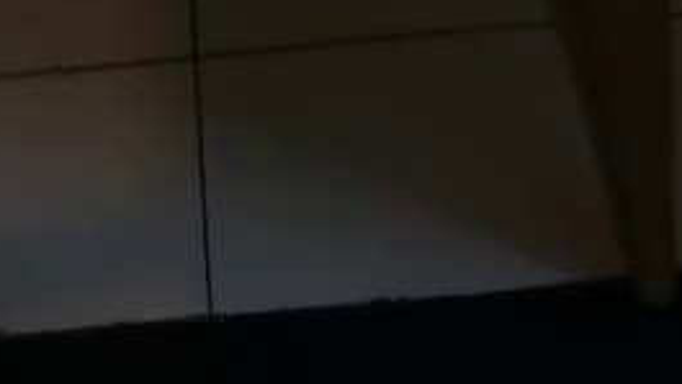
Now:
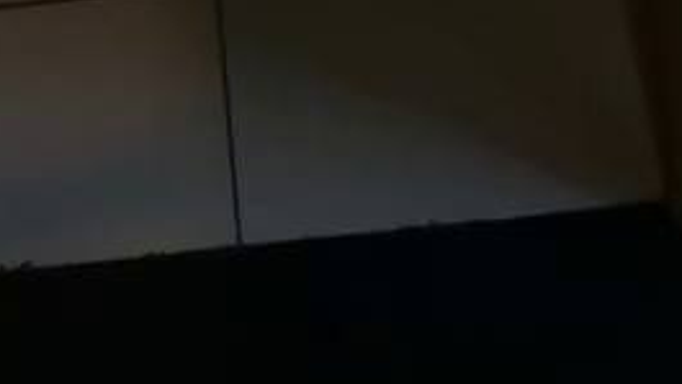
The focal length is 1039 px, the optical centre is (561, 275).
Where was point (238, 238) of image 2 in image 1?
[209, 308]
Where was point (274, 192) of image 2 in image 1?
[245, 264]
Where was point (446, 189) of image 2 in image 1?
[414, 264]
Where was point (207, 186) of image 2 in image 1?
[179, 258]
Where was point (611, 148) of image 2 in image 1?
[576, 226]
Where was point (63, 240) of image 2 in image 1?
[35, 309]
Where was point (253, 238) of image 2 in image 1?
[225, 308]
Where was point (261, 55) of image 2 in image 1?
[237, 130]
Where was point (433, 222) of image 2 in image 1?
[401, 297]
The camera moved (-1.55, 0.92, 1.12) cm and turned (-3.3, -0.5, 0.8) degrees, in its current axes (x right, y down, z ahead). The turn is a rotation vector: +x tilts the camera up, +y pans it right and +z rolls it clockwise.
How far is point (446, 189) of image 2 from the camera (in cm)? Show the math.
Same point in image 1: (414, 264)
Lens distortion: small
With the camera's turn undone = (414, 264) rotated by (3.3, 0.5, -0.8) degrees = (422, 206)
Shift in x = 422 − 446 = -24 px
Pixels from centre = 422 − 561 = -139 px
Depth = (focal length × move right − pixels from centre × move ahead) / shift = (1039 × (-1.55) − (-139) × 1.12) / (-24) = (-1610.45 − (-155.68)) / (-24) = -1454.77 / (-24) = 60.6 cm
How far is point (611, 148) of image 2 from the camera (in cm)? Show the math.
Same point in image 1: (576, 226)
Lens distortion: small
With the camera's turn undone = (576, 226) rotated by (3.3, 0.5, -0.8) degrees = (584, 166)
Shift in x = 584 − 611 = -27 px
Pixels from centre = 584 − 561 = 23 px
Depth = (focal length × move right − pixels from centre × move ahead) / shift = (1039 × (-1.55) − 23 × 1.12) / (-27) = (-1610.45 − 25.76) / (-27) = -1636.21 / (-27) = 60.6 cm
